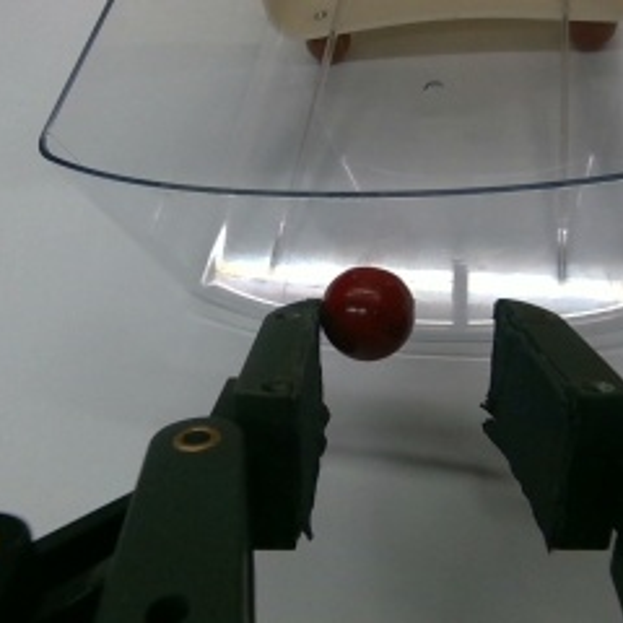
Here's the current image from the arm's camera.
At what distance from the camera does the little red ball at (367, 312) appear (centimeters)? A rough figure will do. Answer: Somewhere near 9 centimeters.
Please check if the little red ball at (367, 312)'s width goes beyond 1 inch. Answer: no
